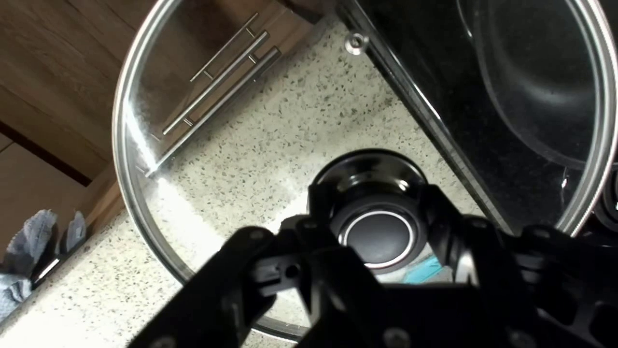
Query: distance camera the point at x=513, y=229
Result: ~13.4 in
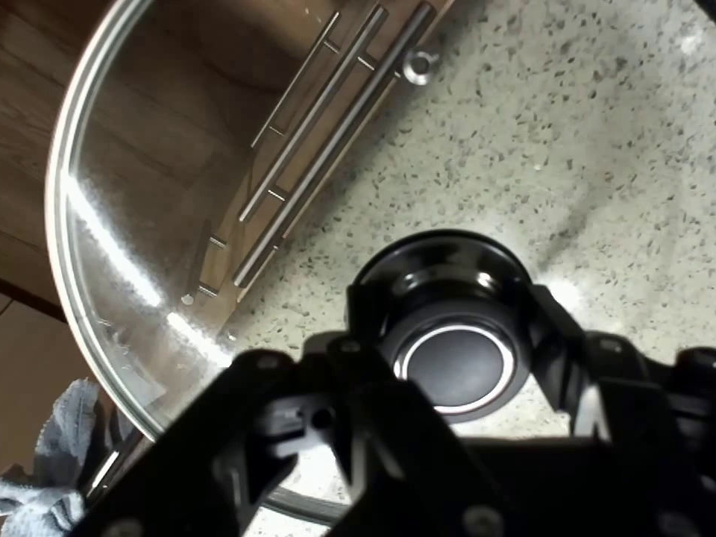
Query: distance camera the point at x=512, y=81
Result: ~9.5 in
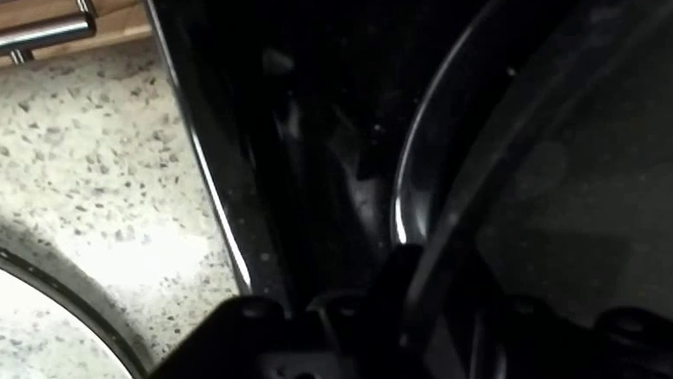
Query: distance camera the point at x=420, y=176
Result: ~7.2 in
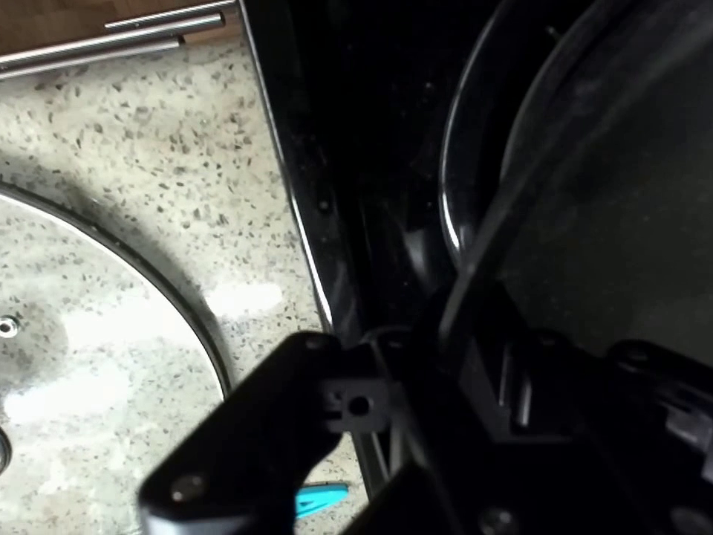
Query: distance camera the point at x=249, y=232
Result: ~9.8 in
